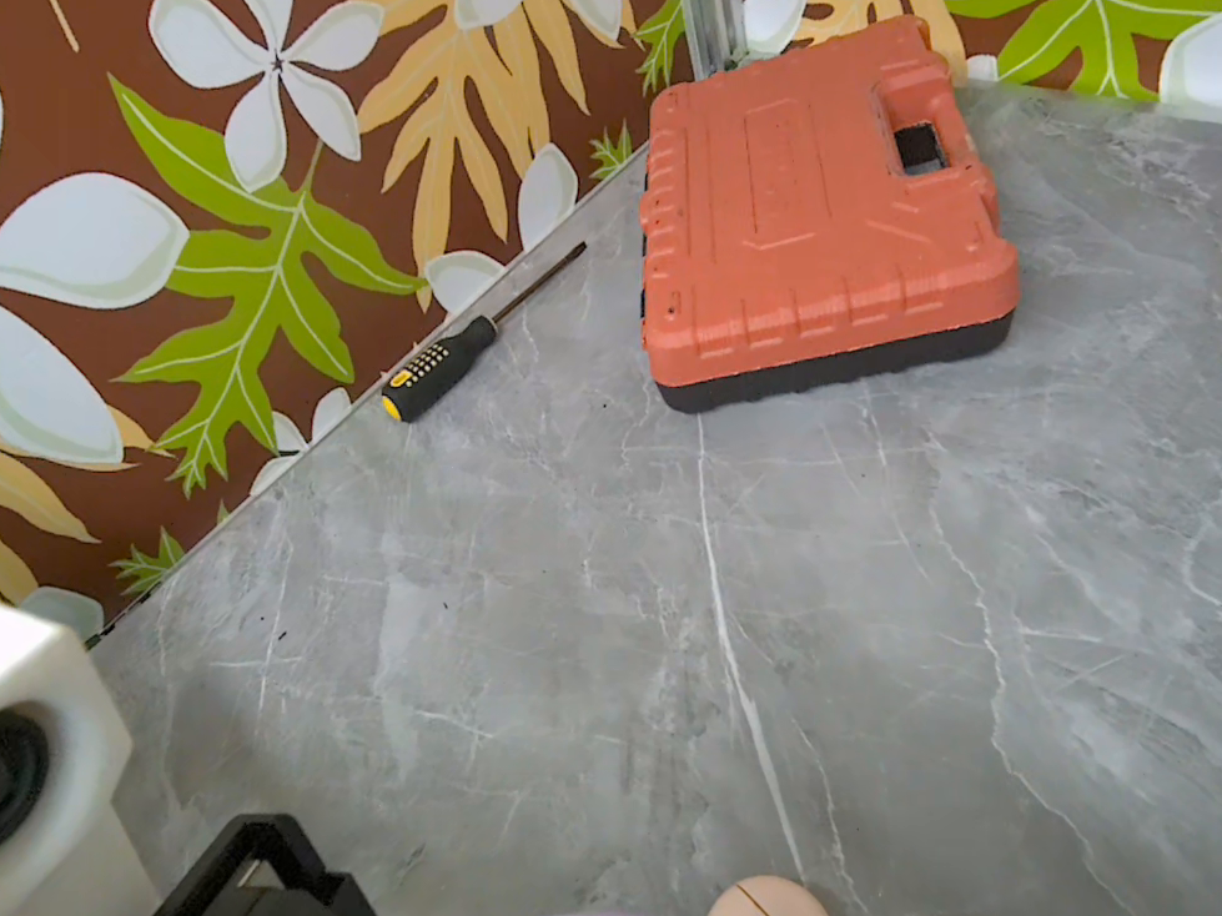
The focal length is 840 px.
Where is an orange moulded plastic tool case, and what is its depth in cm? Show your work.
Position in the image: (831, 263)
Opposite edges: (644, 276), (986, 170)
Span in pixels = √((986 − 644)² + (276 − 170)²) = 358 px
Real span ≈ 18.6 cm
Depth = focal length × real span / span in pixels = 840 × 18.6 / 358 = 43.6 cm
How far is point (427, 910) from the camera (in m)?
0.374
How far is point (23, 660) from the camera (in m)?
0.102
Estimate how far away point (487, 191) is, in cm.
68.3
